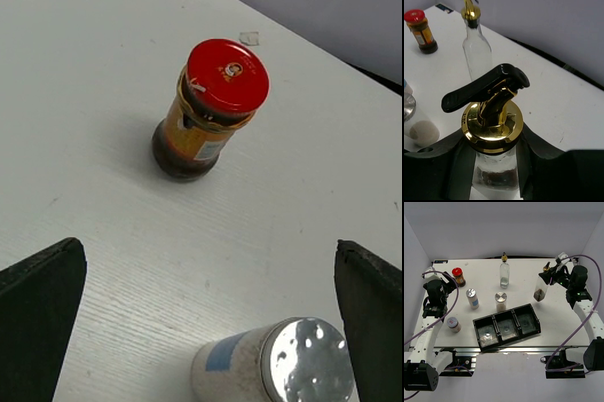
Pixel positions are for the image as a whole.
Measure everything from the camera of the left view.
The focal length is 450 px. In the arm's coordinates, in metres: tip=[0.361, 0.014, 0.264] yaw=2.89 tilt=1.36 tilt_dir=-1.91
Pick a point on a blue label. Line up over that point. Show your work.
Blue label: at (224, 353)
Going straight down, the gripper lands at: (96, 348)
Gap right in the picture ≈ 0.079 m
Gap up in the picture ≈ -0.007 m
Picture right, in the arm's axes = (cos(yaw), sin(yaw)) = (cos(2.89), sin(2.89)) = (-0.969, 0.249)
Picture up, in the arm's axes = (-sin(yaw), cos(yaw)) = (-0.249, -0.969)
Move = gap right · picture right + gap up · picture up = 0.079 · (-0.969, 0.249) + (-0.007) · (-0.249, -0.969) = (-0.075, 0.026) m
Target = tip + move = (0.361, 0.014) + (-0.075, 0.026) = (0.286, 0.040) m
Length of the move = √((-0.075)² + 0.026²) = 0.079 m
Lined up before moving (within 0.02 m)? 0.079 ≥ 0.02, so no
